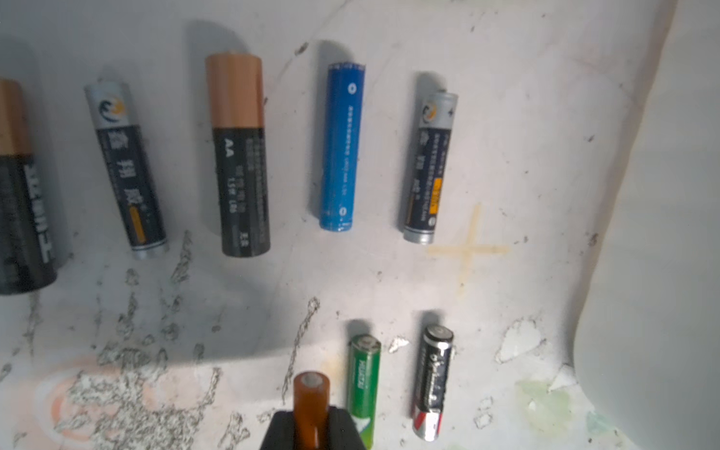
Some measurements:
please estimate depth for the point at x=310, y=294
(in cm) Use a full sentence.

The point at x=310, y=294 appears at a camera distance of 10.9 cm.

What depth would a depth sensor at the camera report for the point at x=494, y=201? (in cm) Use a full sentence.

Along the camera's viewing axis, the point at x=494, y=201 is 12.2 cm out.

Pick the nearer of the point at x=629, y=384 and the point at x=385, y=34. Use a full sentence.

From the camera's viewpoint, the closer of the point at x=629, y=384 and the point at x=385, y=34 is the point at x=385, y=34.

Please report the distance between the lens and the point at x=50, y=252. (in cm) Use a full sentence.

From the viewpoint of this photo, the point at x=50, y=252 is 7.6 cm away.

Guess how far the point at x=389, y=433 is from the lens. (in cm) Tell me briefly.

The point at x=389, y=433 is at a depth of 13.7 cm.

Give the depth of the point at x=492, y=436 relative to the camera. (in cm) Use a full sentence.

Measured from the camera, the point at x=492, y=436 is 15.6 cm away.

